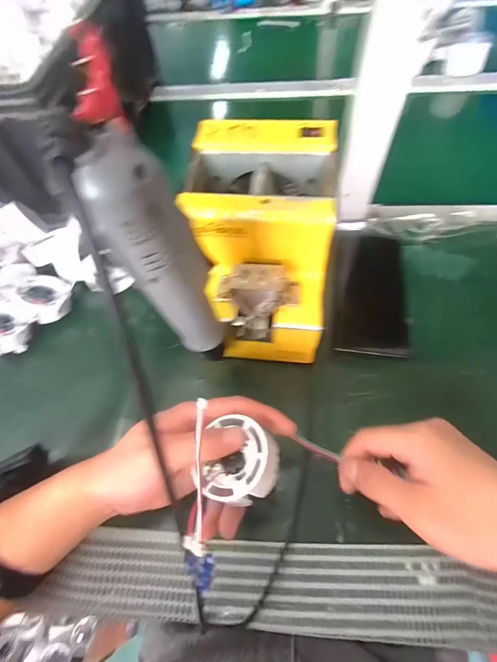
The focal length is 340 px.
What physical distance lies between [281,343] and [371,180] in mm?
218

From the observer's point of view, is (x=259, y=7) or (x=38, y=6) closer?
(x=38, y=6)

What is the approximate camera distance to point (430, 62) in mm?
624

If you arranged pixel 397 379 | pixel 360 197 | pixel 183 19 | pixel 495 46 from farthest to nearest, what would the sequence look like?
pixel 183 19, pixel 495 46, pixel 360 197, pixel 397 379

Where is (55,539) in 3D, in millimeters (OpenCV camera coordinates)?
(-134, 145, 232)

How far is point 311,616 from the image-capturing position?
25.3 centimetres

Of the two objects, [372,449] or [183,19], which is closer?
[372,449]

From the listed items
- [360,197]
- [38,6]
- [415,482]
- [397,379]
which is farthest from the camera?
[38,6]

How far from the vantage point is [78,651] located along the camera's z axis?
0.647 metres

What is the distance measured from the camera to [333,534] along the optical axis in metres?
0.271

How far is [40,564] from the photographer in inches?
9.18

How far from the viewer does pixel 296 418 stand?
0.346 metres

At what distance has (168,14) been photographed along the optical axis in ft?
2.672

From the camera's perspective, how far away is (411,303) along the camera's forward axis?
37.3 cm

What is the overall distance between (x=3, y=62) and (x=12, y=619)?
40.78 inches

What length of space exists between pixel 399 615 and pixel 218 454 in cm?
19.1

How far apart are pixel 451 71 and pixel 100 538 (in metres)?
0.873

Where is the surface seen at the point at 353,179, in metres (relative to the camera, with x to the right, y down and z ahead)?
(0.117, -0.169, 0.375)

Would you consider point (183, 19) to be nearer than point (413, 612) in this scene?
No

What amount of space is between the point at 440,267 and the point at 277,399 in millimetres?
248

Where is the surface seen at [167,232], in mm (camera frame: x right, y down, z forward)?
(-37, -45, 152)

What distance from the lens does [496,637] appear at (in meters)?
0.233

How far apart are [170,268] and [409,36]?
27.5cm
